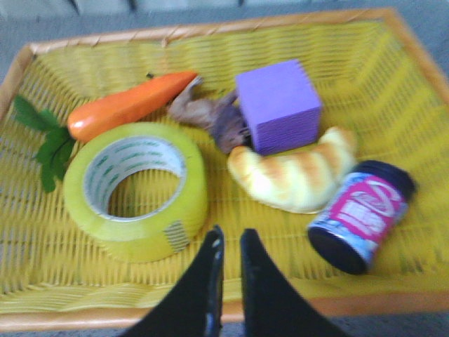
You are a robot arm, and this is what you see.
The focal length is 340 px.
Input: Length of the dark can? Spell it out.
Output: Nine centimetres.
Input: Where along the depth axis is the yellow bread-like toy near [297, 182], counting from the camera? Spell it out.
Output: Twenty-seven centimetres.
Input: Need to know the nearer one: the purple block or the dark can.
Output: The dark can.
